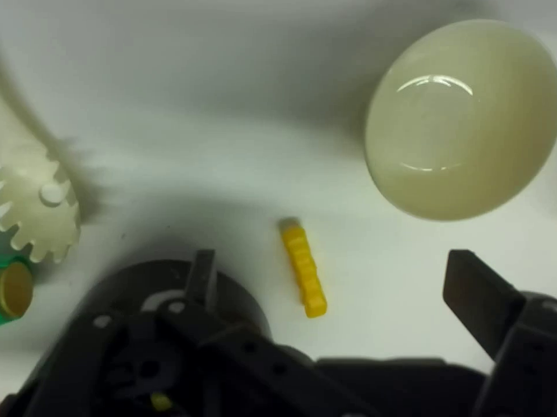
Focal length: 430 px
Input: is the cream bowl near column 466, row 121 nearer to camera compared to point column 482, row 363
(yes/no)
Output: Yes.
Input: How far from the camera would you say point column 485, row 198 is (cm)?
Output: 20.1 centimetres.
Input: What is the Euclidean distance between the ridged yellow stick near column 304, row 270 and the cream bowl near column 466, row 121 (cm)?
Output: 10.6 centimetres.
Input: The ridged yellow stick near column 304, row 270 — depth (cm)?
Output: 22.5 centimetres.
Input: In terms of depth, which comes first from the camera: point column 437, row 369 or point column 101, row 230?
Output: Point column 437, row 369.
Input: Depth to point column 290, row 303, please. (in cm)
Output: 24.4 centimetres.
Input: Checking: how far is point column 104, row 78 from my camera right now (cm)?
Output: 18.6 centimetres.
